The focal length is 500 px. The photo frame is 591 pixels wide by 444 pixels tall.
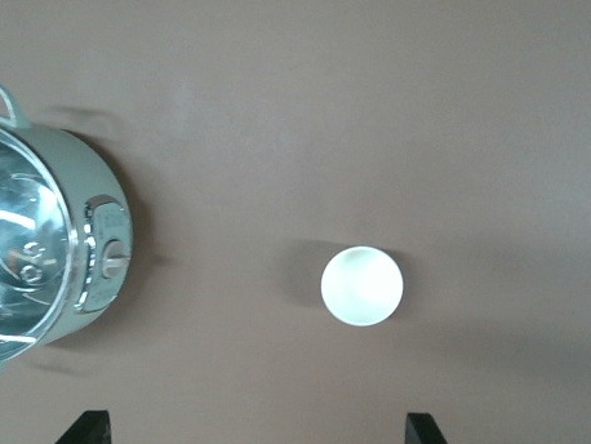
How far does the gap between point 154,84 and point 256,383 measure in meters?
0.366

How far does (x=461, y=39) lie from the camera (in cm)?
53.2

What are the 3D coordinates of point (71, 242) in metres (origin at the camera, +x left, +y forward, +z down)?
(0.205, 0.453, 0.018)

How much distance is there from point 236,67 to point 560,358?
18.82 inches

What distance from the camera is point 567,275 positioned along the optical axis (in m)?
0.534

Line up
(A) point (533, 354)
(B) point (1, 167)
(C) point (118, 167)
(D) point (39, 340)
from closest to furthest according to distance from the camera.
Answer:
(D) point (39, 340) < (B) point (1, 167) < (A) point (533, 354) < (C) point (118, 167)

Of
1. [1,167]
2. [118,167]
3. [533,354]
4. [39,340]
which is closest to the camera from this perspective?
[39,340]

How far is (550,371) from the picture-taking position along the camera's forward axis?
54.2 cm

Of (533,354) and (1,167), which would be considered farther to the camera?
(533,354)

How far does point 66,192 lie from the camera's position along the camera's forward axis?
0.460 metres

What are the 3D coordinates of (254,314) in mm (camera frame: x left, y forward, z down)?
(47, 578, 108)

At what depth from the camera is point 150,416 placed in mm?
603

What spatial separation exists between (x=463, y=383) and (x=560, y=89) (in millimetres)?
330

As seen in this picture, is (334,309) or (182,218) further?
(182,218)

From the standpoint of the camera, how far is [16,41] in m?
0.589

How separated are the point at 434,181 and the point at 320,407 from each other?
28.9cm

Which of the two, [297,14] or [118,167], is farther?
[118,167]

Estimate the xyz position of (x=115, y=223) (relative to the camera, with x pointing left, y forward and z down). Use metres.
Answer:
(0.184, 0.509, 0.002)

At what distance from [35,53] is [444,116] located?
0.472 meters

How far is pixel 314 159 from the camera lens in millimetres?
558

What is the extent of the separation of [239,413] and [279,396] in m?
0.054

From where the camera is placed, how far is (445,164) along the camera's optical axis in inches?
21.33

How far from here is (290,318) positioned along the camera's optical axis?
57.3 centimetres
